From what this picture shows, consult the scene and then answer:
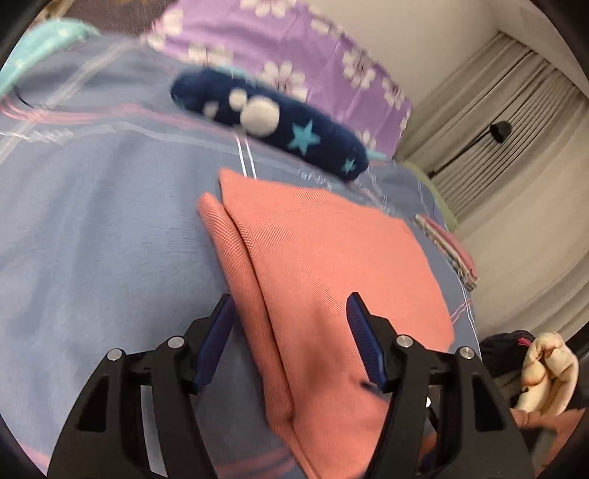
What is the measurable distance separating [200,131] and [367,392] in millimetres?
293

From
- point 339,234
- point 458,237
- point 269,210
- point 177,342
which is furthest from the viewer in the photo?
point 458,237

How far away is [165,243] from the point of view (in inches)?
5.11

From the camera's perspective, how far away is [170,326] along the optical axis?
0.104 metres

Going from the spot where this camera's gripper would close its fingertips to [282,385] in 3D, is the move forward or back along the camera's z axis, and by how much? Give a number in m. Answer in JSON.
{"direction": "back", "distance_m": 0.025}

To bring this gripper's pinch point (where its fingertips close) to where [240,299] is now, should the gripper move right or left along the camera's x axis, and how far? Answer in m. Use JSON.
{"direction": "left", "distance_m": 0.030}

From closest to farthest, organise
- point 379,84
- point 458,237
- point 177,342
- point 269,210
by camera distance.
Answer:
point 177,342
point 269,210
point 379,84
point 458,237

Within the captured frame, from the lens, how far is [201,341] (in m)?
0.076

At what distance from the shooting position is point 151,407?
7.1 centimetres

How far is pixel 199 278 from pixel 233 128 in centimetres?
27.2

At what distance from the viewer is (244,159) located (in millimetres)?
238

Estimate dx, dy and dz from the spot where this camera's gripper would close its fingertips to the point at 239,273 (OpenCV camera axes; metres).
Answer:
(-0.031, -0.014, 0.002)

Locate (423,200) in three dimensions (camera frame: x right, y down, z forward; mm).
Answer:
(603, -176, 904)

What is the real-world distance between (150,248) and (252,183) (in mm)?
116

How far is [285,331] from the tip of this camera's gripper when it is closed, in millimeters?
20

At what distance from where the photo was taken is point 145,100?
0.732 ft

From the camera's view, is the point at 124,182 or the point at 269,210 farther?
the point at 269,210

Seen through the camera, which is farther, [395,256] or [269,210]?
[395,256]

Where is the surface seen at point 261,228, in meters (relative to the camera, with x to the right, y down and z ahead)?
(-0.021, -0.007, 0.160)

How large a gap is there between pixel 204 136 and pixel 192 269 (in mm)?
170

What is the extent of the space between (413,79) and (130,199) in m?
1.764

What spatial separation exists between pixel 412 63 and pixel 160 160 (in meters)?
1.681

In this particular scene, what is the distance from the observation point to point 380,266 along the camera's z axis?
0.253 meters

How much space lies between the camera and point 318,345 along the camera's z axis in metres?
0.125

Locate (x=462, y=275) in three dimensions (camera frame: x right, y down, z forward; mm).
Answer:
(514, 110, 532)

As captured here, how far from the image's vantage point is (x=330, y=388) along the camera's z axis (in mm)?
107

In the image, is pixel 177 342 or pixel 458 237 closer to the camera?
pixel 177 342
